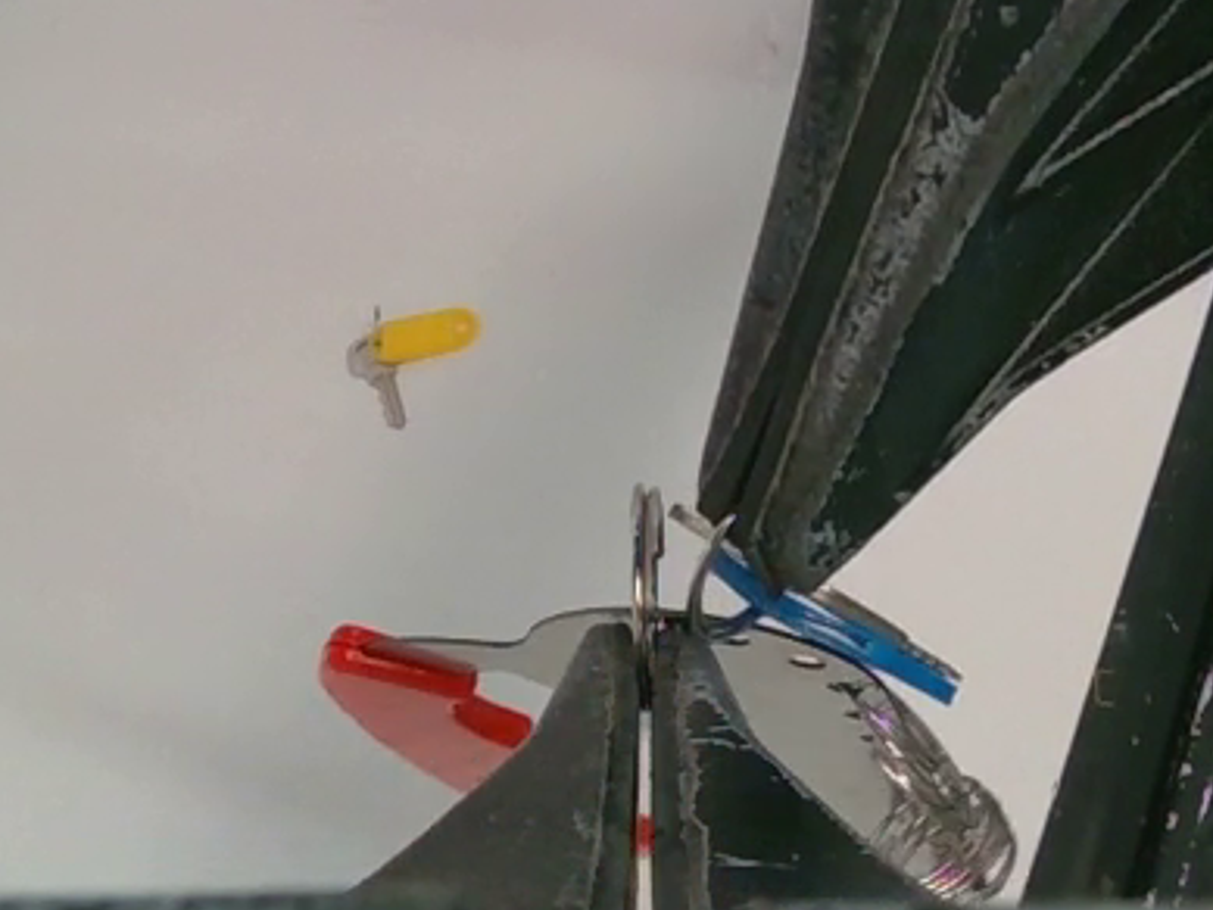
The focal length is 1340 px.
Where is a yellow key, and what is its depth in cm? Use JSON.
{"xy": [419, 335], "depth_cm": 59.2}
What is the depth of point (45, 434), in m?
0.606
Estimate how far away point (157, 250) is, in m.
0.652
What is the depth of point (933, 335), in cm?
10.5
